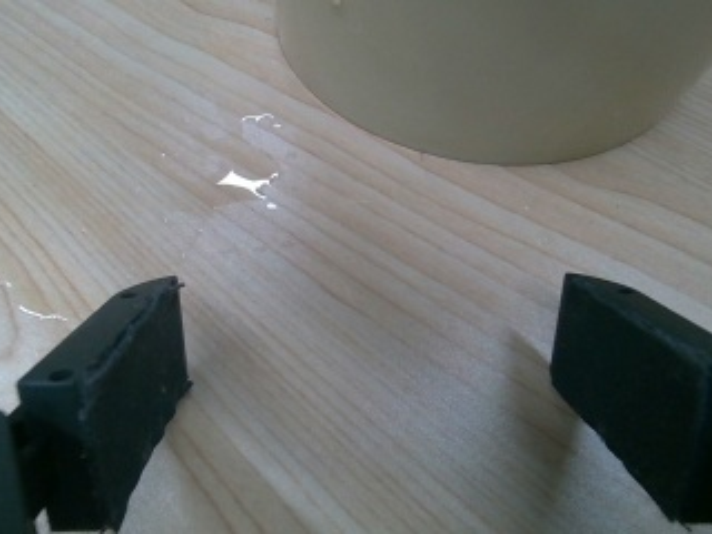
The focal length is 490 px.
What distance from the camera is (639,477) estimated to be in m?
0.070

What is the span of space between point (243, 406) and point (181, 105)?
0.091m

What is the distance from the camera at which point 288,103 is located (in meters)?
0.141

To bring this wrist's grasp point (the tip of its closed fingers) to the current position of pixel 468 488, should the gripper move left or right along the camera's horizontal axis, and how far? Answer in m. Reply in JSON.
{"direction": "right", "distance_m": 0.019}

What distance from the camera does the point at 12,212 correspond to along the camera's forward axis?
118 mm

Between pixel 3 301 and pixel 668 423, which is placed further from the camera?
pixel 3 301

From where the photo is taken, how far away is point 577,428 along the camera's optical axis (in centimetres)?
10.0

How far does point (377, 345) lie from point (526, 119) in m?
0.065

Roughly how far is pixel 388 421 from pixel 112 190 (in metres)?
0.090

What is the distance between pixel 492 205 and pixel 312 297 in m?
0.053

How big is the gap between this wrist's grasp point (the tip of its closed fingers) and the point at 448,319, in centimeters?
1.9

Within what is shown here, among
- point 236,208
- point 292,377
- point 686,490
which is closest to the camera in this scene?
point 686,490

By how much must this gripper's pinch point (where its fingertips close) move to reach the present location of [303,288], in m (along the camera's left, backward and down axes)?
(0.015, 0.001, -0.002)

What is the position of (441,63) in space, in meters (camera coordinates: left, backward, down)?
(-0.019, -0.109, -0.046)

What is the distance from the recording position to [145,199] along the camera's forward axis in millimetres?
122

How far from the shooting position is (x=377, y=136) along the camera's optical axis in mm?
136

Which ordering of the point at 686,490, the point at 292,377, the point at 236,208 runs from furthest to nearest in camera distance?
1. the point at 236,208
2. the point at 292,377
3. the point at 686,490

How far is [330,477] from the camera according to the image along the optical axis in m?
0.092

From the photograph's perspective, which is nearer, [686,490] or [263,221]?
[686,490]

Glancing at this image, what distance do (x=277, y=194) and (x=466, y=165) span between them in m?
0.051

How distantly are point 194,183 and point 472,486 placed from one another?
0.096m

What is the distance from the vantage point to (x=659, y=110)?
0.429ft

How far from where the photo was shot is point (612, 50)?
0.339 ft

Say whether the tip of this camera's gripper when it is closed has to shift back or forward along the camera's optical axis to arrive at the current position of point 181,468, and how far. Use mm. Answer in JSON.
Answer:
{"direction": "back", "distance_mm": 21}

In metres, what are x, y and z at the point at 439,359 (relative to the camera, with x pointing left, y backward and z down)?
(-0.018, -0.105, 0.020)

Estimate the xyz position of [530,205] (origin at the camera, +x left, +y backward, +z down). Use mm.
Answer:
(-45, -127, -16)
